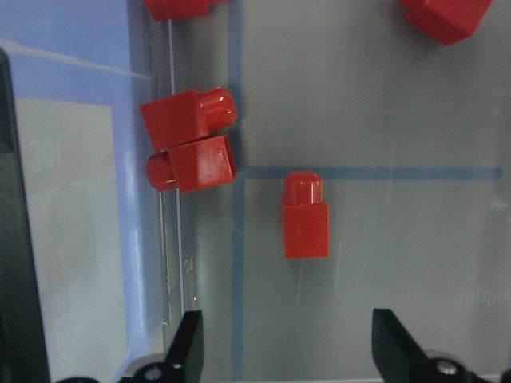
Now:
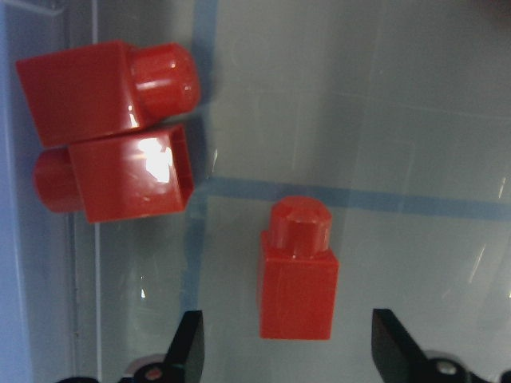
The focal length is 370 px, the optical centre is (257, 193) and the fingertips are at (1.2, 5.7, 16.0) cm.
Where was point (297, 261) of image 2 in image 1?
[303, 207]
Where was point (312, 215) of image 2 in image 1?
[310, 179]
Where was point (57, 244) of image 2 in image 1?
[156, 214]
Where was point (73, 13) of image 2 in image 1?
[159, 75]
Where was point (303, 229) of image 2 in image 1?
[304, 187]
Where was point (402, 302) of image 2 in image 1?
[383, 236]
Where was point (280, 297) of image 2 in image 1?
[294, 230]
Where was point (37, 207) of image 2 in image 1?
[147, 190]
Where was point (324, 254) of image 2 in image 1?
[319, 202]
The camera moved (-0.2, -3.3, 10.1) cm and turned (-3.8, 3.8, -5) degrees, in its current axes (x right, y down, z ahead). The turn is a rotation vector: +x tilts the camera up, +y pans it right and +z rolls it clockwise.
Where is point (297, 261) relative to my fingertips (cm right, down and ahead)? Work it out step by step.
Same point in image 1: (303, 207)
Lens distortion: small
Corrected for the turn = (303, 207) rotated by (3.8, -3.8, 5) degrees = (278, 185)
Disparity in y = 185 - 261 = -76 px
Pixels from centre = 185 - 193 = -8 px
Depth = (focal length * move down - pixels from centre * move ahead) / disparity = (370 * (-3.3) - (-8) * 10.1) / (-76) = (-1221 - (-80.8)) / (-76) = -1140.2 / (-76) = 15.0 cm
Right of the camera = (x - centre x) * depth / focal length = (297 - 257) * 15.0 / 370 = 1.6 cm
Down from the camera = (y - centre y) * depth / focal length = (261 - 193) * 15.0 / 370 = 2.8 cm
Offset = (right, down, depth) - fingertips = (1.6, 2.8, 15.0) - (1.2, 5.7, 16.0) = (0.4, -2.9, -1.0) cm
Would closing now pinch that exact spot? no
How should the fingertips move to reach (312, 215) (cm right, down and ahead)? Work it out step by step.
Same point in image 1: (310, 179)
Lens distortion: small
Corrected for the turn = (310, 179) rotated by (3.8, -3.8, 5) degrees = (287, 158)
Disparity in y = 158 - 215 = -57 px
Pixels from centre = 158 - 193 = -35 px
Depth = (focal length * move down - pixels from centre * move ahead) / disparity = (370 * (-3.3) - (-35) * 10.1) / (-57) = (-1221 - (-353.5)) / (-57) = -867.5 / (-57) = 15.2 cm
Right of the camera = (x - centre x) * depth / focal length = (312 - 257) * 15.2 / 370 = 2.3 cm
Down from the camera = (y - centre y) * depth / focal length = (215 - 193) * 15.2 / 370 = 0.9 cm
Offset = (right, down, depth) - fingertips = (2.3, 0.9, 15.2) - (1.2, 5.7, 16.0) = (1.1, -4.8, -0.8) cm
Would closing now pinch that exact spot? no
